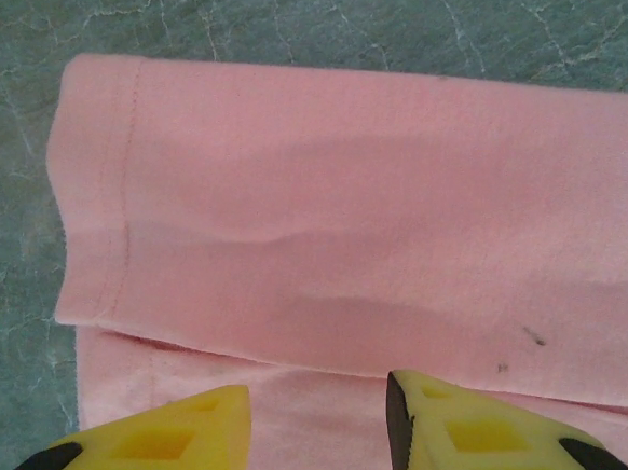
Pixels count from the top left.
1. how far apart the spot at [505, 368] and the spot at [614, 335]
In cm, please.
about 3.1 cm
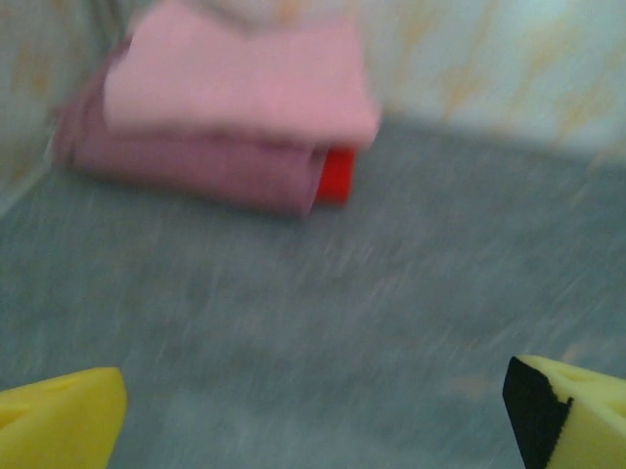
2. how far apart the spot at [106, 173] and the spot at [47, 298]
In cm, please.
about 11.4 cm
